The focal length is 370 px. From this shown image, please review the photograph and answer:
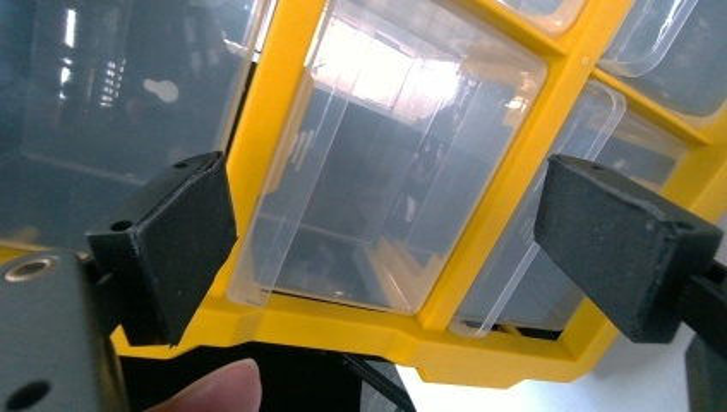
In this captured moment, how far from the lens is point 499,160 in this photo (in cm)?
14.1

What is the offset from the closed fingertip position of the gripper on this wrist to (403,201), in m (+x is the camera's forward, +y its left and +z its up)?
(0.030, -0.010, -0.003)

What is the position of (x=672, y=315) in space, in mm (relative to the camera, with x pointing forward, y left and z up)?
(69, -58, -20)

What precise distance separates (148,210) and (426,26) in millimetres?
95

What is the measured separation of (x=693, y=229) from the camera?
0.06 m

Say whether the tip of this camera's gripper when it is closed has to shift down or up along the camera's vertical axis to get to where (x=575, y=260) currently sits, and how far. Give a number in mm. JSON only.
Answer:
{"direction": "down", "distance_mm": 17}

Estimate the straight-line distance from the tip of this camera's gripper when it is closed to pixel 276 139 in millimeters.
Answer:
34

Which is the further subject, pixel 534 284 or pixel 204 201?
pixel 534 284

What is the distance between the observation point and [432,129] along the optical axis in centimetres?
13.0

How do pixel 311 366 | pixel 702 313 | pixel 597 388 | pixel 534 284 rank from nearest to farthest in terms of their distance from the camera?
pixel 702 313 → pixel 534 284 → pixel 597 388 → pixel 311 366

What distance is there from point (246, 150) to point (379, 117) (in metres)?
0.04

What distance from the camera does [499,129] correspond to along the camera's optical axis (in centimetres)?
13.6

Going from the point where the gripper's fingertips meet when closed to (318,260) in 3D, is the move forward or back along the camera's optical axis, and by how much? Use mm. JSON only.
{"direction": "forward", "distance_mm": 29}

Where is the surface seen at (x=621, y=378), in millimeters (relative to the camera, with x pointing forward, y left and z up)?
(192, -134, -89)

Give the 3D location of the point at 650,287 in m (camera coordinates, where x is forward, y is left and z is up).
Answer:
(0.068, -0.053, -0.015)

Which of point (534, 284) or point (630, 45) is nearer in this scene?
point (630, 45)

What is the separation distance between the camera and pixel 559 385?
219 millimetres

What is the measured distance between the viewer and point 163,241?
7.0 centimetres

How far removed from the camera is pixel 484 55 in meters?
0.12

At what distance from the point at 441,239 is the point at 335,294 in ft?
0.15

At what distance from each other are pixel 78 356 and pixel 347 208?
0.303 feet

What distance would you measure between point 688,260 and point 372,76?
9.0 centimetres

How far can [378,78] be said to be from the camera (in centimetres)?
11.7

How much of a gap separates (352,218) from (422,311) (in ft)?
0.19

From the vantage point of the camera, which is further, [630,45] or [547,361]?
[547,361]

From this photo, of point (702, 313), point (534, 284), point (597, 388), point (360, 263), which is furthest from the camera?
point (597, 388)

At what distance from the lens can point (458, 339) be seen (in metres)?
0.16
